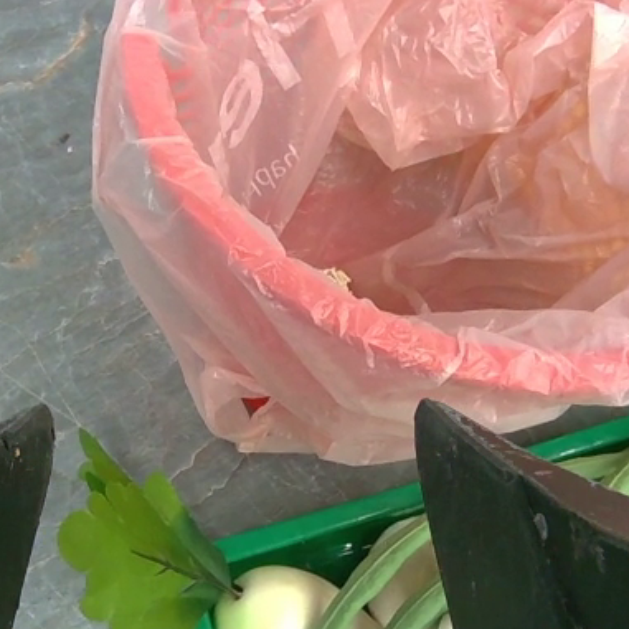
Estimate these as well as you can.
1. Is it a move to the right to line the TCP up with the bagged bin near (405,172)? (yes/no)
Yes
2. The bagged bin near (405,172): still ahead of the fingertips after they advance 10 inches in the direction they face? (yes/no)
No
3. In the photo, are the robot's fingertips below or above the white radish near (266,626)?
Above
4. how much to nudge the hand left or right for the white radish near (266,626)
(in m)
right: 0.013
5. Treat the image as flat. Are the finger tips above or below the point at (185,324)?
Below
